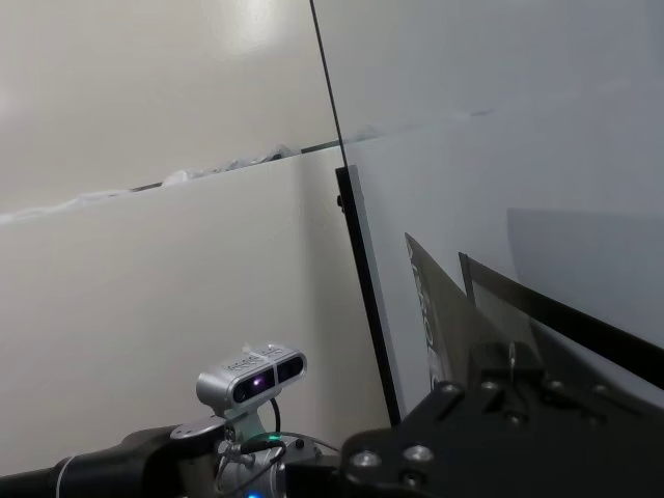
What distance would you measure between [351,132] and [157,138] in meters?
0.554

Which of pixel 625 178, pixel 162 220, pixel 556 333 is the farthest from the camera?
pixel 162 220

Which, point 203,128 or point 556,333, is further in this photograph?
point 203,128

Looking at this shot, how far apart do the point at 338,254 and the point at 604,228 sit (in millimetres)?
883

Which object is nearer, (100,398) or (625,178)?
(625,178)

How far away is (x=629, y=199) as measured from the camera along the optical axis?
0.216 metres

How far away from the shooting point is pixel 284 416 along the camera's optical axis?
116.0 centimetres

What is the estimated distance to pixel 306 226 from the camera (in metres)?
1.107

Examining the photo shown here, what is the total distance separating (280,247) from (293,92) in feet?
1.009

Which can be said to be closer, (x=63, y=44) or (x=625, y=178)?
(x=625, y=178)

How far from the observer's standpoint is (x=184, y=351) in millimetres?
1142

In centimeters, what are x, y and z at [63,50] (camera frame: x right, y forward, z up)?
(-51.9, 118.5, 38.8)

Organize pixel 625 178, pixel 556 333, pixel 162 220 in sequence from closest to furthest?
pixel 625 178
pixel 556 333
pixel 162 220

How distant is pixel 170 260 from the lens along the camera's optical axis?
44.12 inches

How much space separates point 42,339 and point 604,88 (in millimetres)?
1136

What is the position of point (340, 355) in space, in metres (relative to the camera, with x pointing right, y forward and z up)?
(-0.001, 1.140, -0.178)

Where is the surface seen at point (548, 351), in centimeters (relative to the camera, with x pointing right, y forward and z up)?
(10.3, 31.5, -4.7)

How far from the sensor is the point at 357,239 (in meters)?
0.936

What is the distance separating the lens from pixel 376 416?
115.3 cm

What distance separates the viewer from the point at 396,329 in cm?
86.7

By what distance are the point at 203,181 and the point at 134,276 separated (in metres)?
0.213

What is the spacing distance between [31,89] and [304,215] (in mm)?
579

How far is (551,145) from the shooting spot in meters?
0.262
